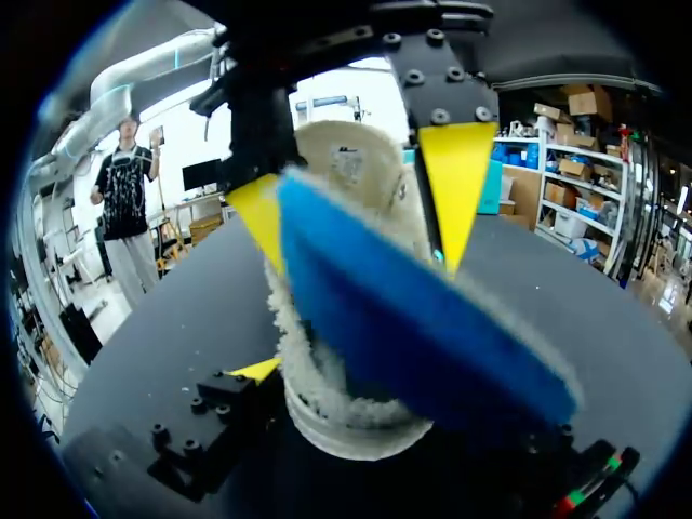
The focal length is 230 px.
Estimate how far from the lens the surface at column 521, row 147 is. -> 218.4 centimeters
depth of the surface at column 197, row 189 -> 236.2 centimeters
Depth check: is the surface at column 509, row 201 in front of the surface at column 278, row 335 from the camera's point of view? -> No
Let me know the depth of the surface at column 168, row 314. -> 16.0 centimeters
